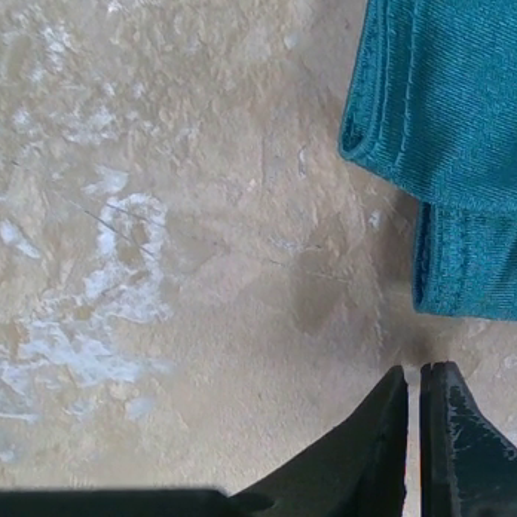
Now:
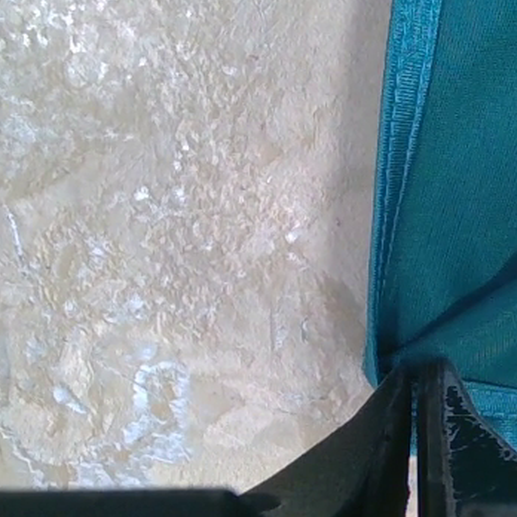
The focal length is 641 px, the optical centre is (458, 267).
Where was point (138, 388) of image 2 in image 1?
[104, 228]
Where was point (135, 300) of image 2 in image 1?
[102, 114]
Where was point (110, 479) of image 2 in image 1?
[68, 341]
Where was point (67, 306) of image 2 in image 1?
[18, 118]
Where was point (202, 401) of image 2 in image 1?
[180, 247]
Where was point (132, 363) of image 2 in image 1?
[97, 195]
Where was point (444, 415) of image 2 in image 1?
on the gripper
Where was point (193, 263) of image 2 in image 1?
[174, 69]
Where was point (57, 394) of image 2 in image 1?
[4, 232]
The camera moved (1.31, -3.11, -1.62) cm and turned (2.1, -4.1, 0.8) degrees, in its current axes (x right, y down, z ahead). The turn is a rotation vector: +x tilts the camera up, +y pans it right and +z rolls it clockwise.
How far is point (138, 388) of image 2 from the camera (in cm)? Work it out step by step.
Same point in image 1: (104, 228)
Lens distortion: small
Without the rotation = (104, 228) rotated by (-2.1, 4.1, -0.8) degrees = (162, 257)
Shift in y = 257 - 388 = -131 px
Pixels from centre = 257 - 267 = -10 px
Depth = (focal length * move down - pixels from centre * move ahead) / shift = (641 * (-3.11) - (-10) * (-1.62)) / (-131) = (-1993.51 - 16.2) / (-131) = -2009.71 / (-131) = 15.3 cm
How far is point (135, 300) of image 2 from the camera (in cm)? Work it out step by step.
Same point in image 1: (102, 114)
Lens distortion: small
Without the rotation = (102, 114) rotated by (-2.1, 4.1, -0.8) degrees = (160, 148)
Shift in y = 148 - 300 = -152 px
Pixels from centre = 148 - 267 = -119 px
Depth = (focal length * move down - pixels from centre * move ahead) / shift = (641 * (-3.11) - (-119) * (-1.62)) / (-152) = (-1993.51 - 192.78) / (-152) = -2186.29 / (-152) = 14.4 cm
